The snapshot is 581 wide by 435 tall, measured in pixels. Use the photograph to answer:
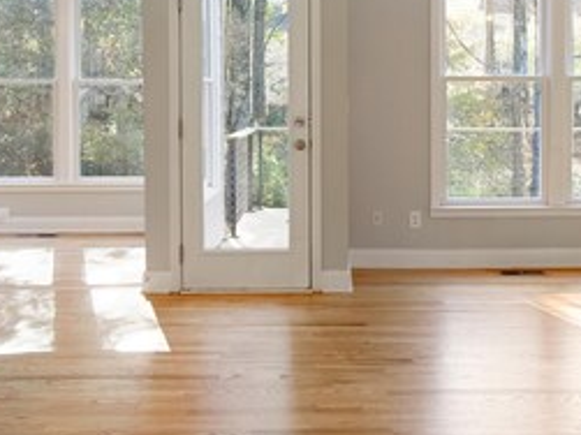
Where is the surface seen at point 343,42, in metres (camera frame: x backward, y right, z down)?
(-4.38, 0.34, -1.09)

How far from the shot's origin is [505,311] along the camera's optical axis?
4180mm

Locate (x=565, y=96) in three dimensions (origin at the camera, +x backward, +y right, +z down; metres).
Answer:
(-5.01, 1.99, -0.88)

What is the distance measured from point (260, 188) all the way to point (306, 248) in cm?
48

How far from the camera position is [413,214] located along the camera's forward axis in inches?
204

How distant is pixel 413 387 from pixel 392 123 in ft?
7.73

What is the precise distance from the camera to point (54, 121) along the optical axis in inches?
260

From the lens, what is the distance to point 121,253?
19.2 feet

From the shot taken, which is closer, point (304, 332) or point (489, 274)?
point (304, 332)

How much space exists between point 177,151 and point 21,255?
2064 mm

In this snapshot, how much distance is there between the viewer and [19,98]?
6.62 metres

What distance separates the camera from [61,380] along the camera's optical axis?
3.37 meters

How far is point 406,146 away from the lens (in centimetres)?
508

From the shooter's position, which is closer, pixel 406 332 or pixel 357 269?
pixel 406 332

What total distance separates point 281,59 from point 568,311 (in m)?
2.27

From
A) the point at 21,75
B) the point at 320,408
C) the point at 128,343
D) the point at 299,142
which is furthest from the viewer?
the point at 21,75

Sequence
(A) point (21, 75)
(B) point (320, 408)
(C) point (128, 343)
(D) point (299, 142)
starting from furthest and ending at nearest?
(A) point (21, 75) > (D) point (299, 142) > (C) point (128, 343) > (B) point (320, 408)

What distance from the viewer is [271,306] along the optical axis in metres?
4.38

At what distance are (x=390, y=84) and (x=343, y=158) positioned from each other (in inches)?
33.9

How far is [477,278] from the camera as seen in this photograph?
4.91 m

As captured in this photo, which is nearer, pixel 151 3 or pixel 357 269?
pixel 151 3

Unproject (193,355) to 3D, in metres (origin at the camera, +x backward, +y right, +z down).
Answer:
(-3.63, -0.46, 0.64)

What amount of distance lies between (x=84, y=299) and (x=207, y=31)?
71.5 inches
